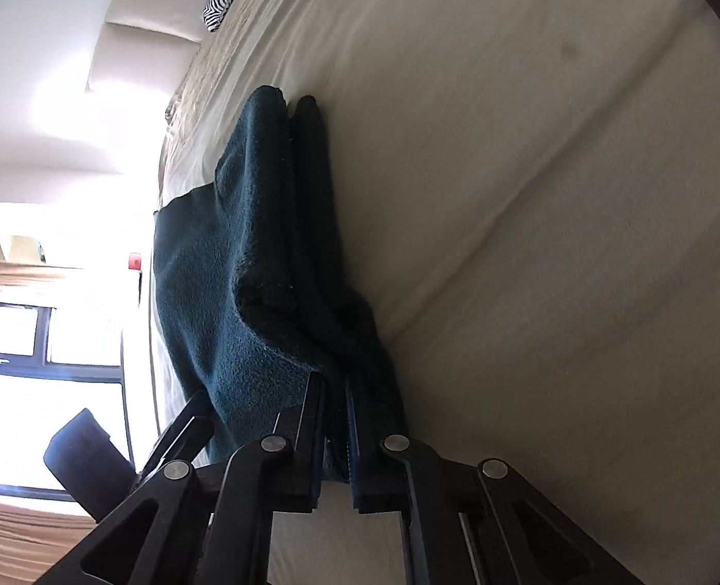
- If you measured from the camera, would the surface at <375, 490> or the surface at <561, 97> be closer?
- the surface at <375, 490>
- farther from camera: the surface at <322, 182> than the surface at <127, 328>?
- no
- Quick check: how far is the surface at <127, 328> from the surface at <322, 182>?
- 2482 millimeters
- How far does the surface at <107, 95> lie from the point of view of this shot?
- 1090 millimeters
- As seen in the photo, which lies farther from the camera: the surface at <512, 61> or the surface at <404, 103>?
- the surface at <404, 103>
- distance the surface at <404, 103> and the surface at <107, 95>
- 1989 millimeters
